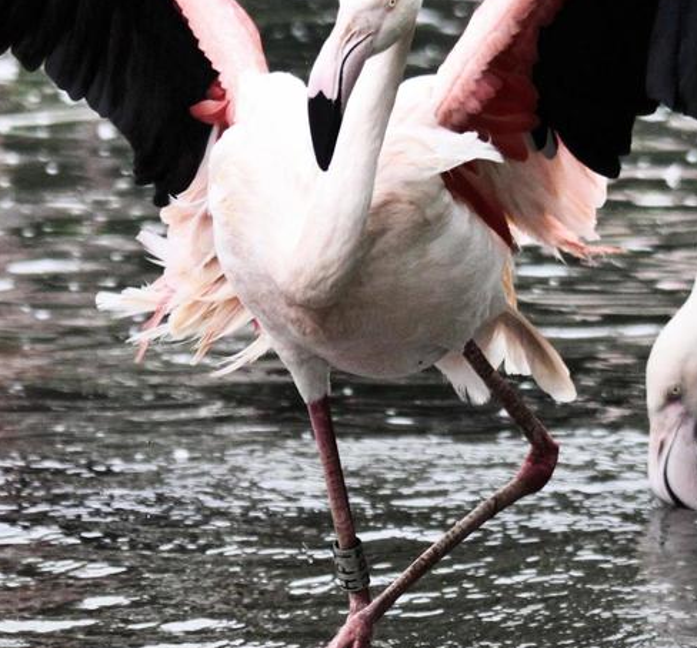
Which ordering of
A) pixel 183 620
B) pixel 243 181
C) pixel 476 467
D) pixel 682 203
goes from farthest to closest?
pixel 682 203 → pixel 476 467 → pixel 183 620 → pixel 243 181

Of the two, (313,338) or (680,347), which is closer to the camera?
(313,338)

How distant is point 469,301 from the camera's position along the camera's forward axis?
32.5 feet

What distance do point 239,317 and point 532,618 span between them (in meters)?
1.22

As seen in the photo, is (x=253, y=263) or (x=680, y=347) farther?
(x=680, y=347)

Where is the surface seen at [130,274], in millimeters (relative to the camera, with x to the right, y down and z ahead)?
(-676, -153, 16915)

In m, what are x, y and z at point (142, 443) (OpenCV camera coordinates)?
(-0.53, 0.31, 14.05)

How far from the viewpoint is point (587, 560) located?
40.7 feet

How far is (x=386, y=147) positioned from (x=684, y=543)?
3308mm

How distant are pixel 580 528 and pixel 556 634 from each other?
1616 mm

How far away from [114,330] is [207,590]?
4.39m

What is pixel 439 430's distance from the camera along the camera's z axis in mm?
14245

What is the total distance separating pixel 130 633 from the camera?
1118cm

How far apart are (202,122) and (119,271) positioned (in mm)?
6641

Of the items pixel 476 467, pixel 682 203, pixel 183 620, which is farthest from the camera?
pixel 682 203

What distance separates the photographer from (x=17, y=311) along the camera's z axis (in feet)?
53.5

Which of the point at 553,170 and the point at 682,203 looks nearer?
the point at 553,170

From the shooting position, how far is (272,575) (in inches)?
474

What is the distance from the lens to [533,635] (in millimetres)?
11248

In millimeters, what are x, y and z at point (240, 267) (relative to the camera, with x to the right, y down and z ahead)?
(-190, -100, 9628)

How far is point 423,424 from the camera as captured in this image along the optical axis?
47.2ft

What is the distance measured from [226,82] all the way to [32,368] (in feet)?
17.9

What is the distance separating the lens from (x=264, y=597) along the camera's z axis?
38.6 feet
